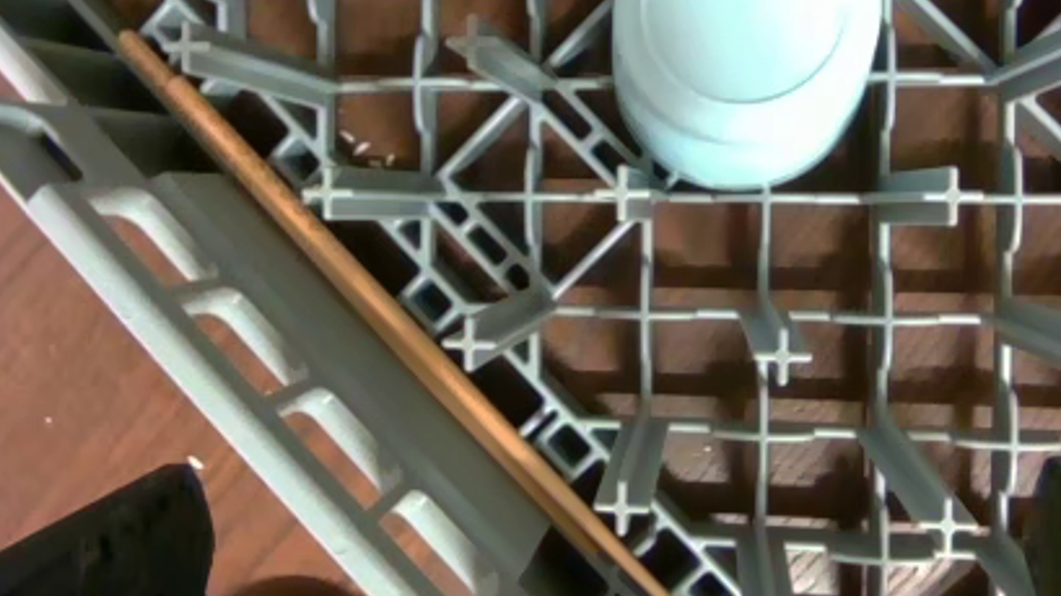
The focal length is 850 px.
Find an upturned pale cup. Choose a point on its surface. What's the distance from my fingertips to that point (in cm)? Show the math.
Where the fingertips would meet: at (597, 535), depth ≈ 9.5 cm
Upturned pale cup: at (745, 24), depth ≈ 17.8 cm
Forward = object depth − fingertip depth = 17.8 − 9.5 = 8.3 cm
Right of the fingertips ≈ 3.1 cm
Down from the fingertips ≈ -7.8 cm
Straight-line distance = √(forward² + right² + down²) = √(8.3² + 3.1² + (-7.8)²) = 11.8 cm
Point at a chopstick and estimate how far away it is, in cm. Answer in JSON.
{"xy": [400, 325], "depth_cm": 27.6}
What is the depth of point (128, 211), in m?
0.240
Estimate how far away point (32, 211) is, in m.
0.212
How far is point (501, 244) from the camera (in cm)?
28.3
